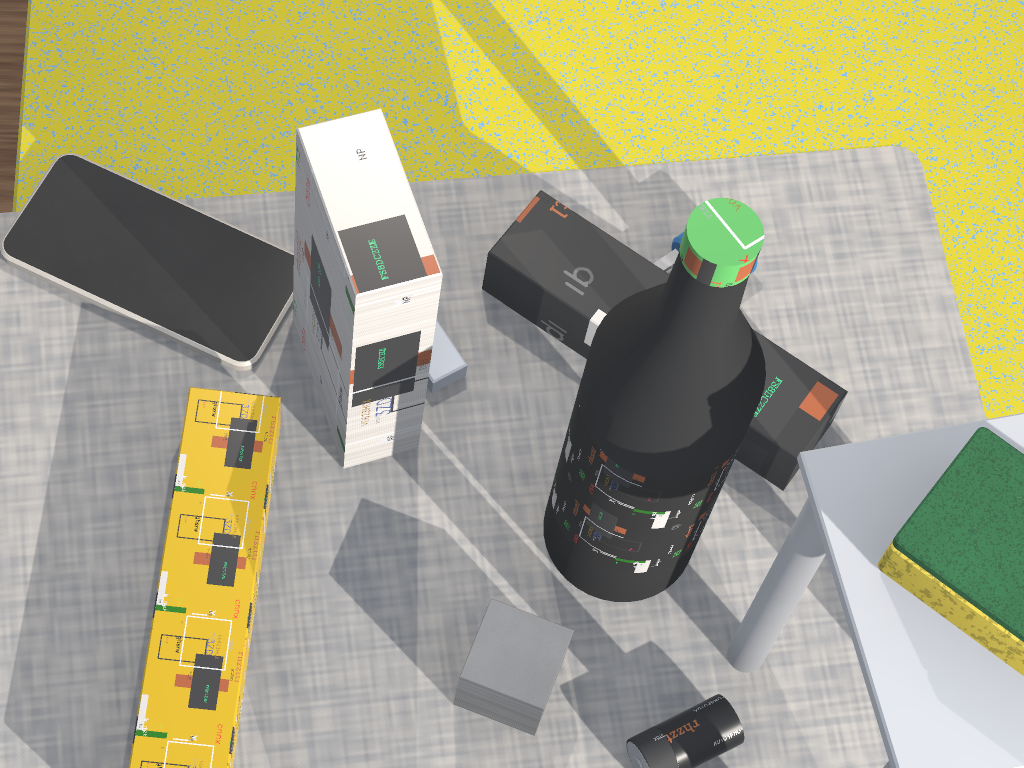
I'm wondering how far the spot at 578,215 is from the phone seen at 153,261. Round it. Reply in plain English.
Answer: Going straight from the phone seen at 153,261 to the spot at 578,215 covers 22cm.
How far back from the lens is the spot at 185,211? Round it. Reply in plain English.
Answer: The range from the camera to the spot at 185,211 is 120cm.
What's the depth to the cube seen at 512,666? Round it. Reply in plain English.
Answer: The cube seen at 512,666 is at a depth of 107cm.
